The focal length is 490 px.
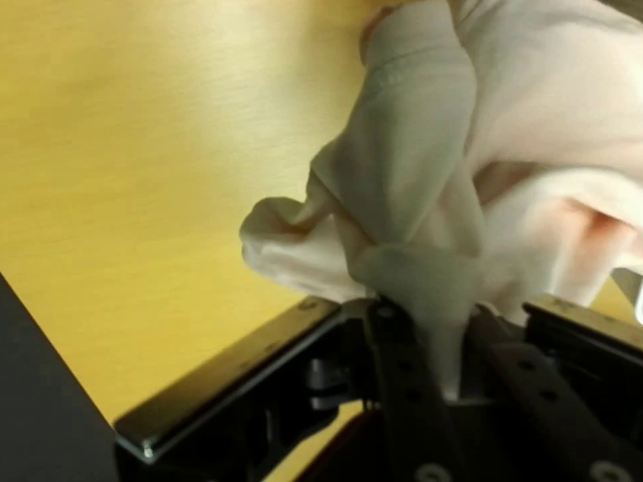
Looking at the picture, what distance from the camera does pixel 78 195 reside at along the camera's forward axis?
0.510m

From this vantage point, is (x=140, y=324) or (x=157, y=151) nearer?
(x=157, y=151)

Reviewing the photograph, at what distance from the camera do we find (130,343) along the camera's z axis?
25.11 inches

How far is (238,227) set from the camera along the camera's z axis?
541mm

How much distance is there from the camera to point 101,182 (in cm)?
50.3

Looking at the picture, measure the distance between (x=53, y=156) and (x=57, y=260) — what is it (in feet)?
0.433

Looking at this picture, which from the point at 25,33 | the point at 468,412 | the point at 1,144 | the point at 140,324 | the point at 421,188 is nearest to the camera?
the point at 468,412

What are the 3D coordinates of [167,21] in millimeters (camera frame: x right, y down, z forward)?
(-130, -186, 418)

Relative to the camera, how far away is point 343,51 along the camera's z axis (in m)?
0.437

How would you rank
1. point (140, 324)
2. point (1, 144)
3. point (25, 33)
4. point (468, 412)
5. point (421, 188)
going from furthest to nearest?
point (140, 324)
point (1, 144)
point (25, 33)
point (421, 188)
point (468, 412)

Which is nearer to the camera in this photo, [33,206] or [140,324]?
[33,206]

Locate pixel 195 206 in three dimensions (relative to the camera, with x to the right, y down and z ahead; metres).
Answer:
(-0.134, -0.037, 0.524)

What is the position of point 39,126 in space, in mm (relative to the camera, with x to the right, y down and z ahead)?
(-268, -109, 468)

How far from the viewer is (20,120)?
0.464 metres

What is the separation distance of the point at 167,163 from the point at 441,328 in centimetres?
42.0

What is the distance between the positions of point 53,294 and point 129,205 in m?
0.168

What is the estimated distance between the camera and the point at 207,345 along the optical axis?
25.39 inches

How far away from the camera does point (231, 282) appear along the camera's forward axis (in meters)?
0.585

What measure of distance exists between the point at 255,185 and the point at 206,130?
0.244 ft

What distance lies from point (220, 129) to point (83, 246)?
0.705 ft

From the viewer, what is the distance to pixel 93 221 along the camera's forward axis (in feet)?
1.734

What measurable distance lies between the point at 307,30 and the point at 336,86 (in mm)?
55

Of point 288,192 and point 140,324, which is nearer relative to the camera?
point 288,192
